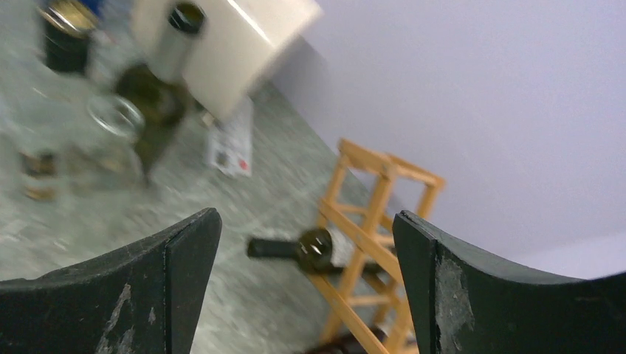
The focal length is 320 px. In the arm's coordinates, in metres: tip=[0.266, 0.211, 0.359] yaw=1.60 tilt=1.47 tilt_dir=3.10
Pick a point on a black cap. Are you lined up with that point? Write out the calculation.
Black cap: pixel (187, 16)
Where the gripper would land if lowered straight down: (144, 315)
Offset right in the image ≈ -0.075 m (measured in the arm's xy plane; from this camera angle, the point appears right of the landing spot)
Offset up in the image ≈ 0.168 m
Image right, in the arm's axes = (cos(yaw), sin(yaw)) = (cos(1.60), sin(1.60)) = (-0.029, 1.000)
Image up, in the arm's axes = (-sin(yaw), cos(yaw)) = (-1.000, -0.029)
Move = offset right · image right + offset up · image up = -0.075 · (-0.029, 1.000) + 0.168 · (-1.000, -0.029) = (-0.166, -0.080) m
Goal = tip + move = (0.266, 0.211) + (-0.166, -0.080) = (0.100, 0.131) m
Length of the move = √((-0.166)² + (-0.080)²) = 0.184 m
Lined up (within 0.02 m)? 0.184 ≥ 0.02, so no
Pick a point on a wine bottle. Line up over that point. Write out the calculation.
Wine bottle: pixel (150, 85)
Where the gripper would land if lowered straight down: (144, 315)
Offset right in the image ≈ -0.081 m
Offset up in the image ≈ 0.157 m
Image right, in the arm's axes = (cos(yaw), sin(yaw)) = (cos(1.60), sin(1.60)) = (-0.029, 1.000)
Image up, in the arm's axes = (-sin(yaw), cos(yaw)) = (-1.000, -0.029)
Move = offset right · image right + offset up · image up = -0.081 · (-0.029, 1.000) + 0.157 · (-1.000, -0.029) = (-0.155, -0.086) m
Goal = tip + move = (0.266, 0.211) + (-0.155, -0.086) = (0.111, 0.125) m
Length of the move = √((-0.155)² + (-0.086)²) = 0.177 m
Already lined up (within 0.02 m)? 0.177 ≥ 0.02, so no
